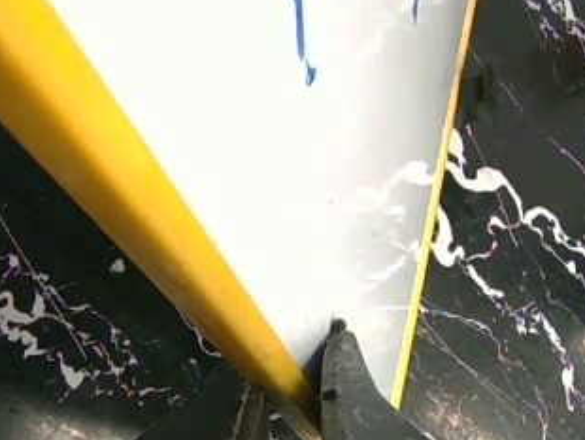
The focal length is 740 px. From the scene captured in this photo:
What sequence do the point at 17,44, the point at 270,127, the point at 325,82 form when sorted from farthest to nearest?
1. the point at 325,82
2. the point at 270,127
3. the point at 17,44

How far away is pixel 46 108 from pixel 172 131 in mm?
17

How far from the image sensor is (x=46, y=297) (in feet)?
0.717

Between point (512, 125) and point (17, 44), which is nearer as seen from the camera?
point (17, 44)

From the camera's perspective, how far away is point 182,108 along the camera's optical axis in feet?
0.242

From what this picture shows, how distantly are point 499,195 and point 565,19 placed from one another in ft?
0.424

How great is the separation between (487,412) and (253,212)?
0.255 m

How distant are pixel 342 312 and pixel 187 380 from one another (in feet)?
0.354

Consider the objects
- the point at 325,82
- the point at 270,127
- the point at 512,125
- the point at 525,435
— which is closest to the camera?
the point at 270,127

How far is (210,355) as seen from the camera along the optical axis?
24.6cm

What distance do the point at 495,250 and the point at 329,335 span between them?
0.220 metres

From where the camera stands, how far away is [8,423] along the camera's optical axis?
0.205 metres

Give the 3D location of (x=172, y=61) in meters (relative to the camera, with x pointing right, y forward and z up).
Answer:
(-0.011, 0.071, 0.015)

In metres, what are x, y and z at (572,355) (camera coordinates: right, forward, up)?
(0.139, 0.360, -0.067)

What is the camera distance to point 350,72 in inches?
5.29

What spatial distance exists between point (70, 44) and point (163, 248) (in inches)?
1.00

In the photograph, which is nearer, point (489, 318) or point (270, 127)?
point (270, 127)

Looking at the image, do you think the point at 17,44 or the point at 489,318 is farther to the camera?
the point at 489,318

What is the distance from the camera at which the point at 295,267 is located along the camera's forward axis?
0.114m

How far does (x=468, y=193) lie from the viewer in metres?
0.337

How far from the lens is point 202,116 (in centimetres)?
7.8

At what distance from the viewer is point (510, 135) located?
0.363 meters

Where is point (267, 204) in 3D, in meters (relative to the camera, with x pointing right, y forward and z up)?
(-0.003, 0.099, 0.002)
